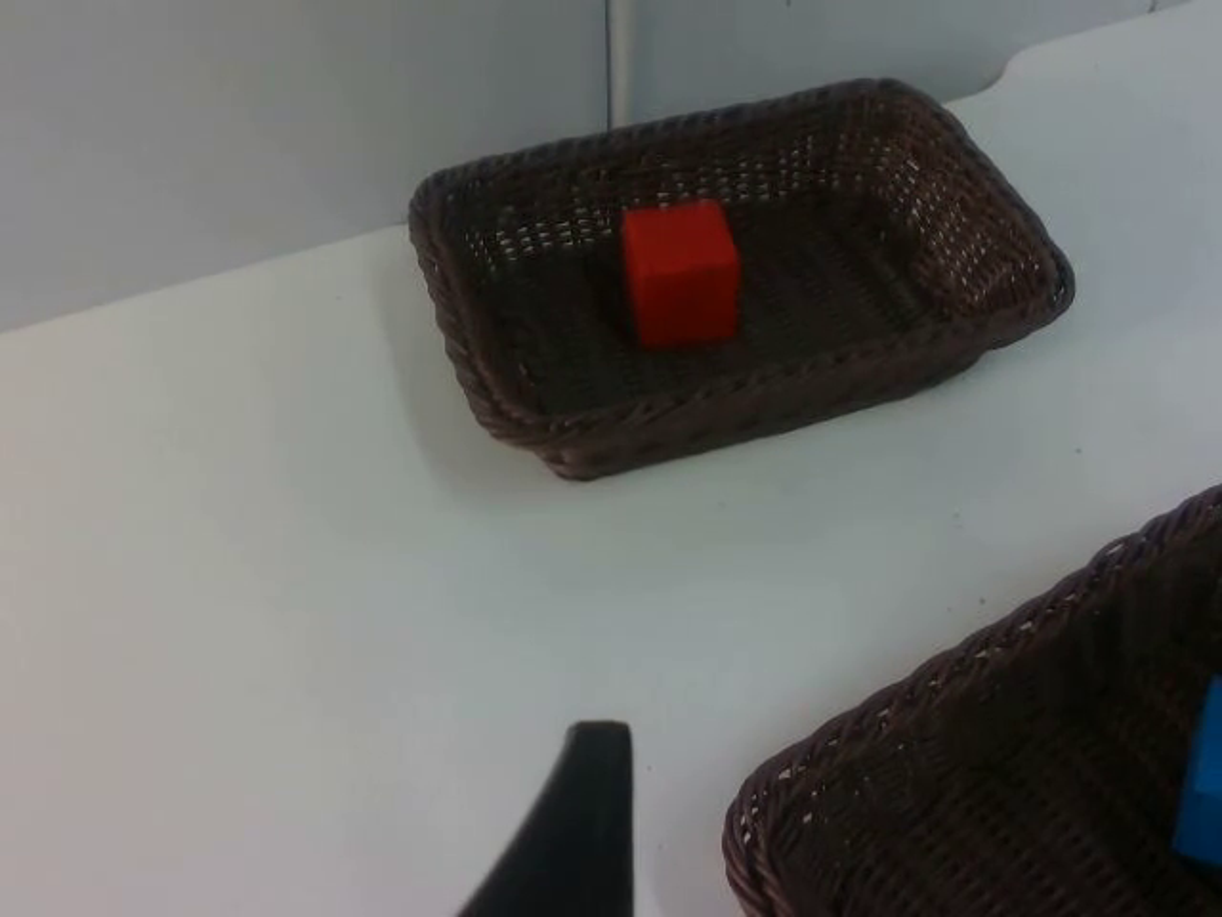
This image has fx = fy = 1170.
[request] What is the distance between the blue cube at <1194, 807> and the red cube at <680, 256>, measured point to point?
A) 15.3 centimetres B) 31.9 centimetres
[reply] B
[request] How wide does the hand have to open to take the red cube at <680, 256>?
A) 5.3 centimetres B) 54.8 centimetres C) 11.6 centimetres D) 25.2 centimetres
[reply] A
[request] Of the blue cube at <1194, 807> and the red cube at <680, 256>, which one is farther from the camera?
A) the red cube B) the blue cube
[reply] A
